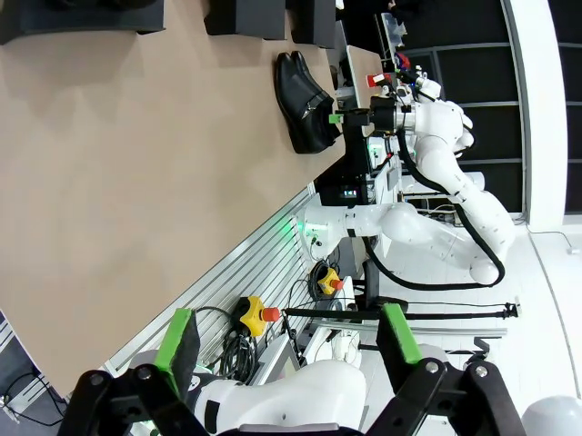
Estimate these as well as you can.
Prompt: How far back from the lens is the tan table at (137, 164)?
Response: 41.9 centimetres.

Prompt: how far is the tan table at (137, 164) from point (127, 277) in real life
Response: 15.5 centimetres.

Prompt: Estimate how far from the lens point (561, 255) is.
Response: 338.8 centimetres.

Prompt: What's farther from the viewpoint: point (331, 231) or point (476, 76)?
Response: Point (476, 76).

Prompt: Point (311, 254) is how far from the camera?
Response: 117.1 centimetres.

